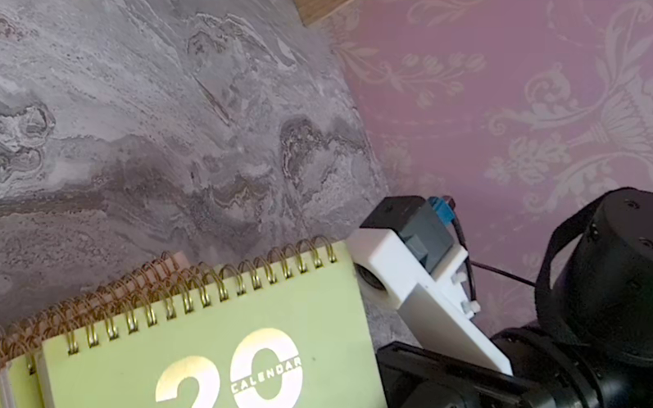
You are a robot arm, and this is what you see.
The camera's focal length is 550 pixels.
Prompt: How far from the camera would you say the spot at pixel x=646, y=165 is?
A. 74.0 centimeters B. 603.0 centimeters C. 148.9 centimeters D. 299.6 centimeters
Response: A. 74.0 centimeters

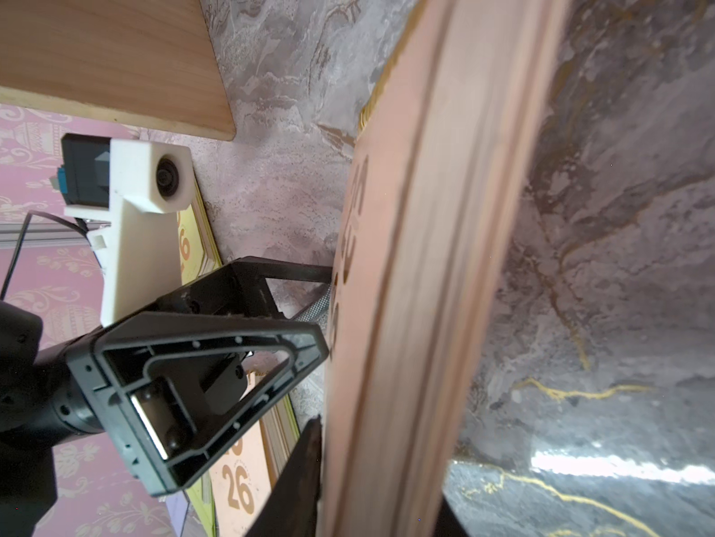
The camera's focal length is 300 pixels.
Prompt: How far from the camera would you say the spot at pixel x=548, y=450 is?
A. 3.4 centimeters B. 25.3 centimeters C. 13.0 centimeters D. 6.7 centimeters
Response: C. 13.0 centimeters

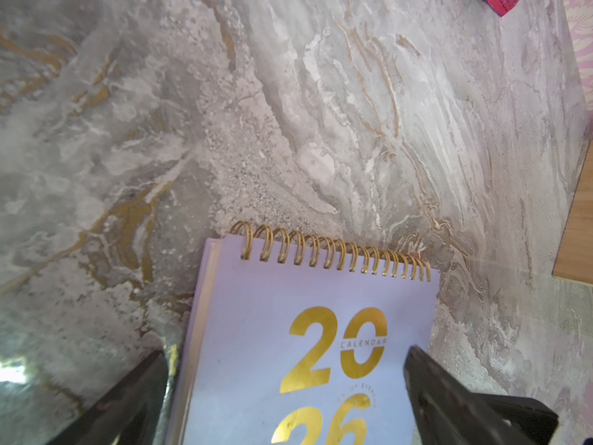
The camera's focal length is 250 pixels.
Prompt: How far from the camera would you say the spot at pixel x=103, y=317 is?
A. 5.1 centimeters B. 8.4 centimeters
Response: B. 8.4 centimeters

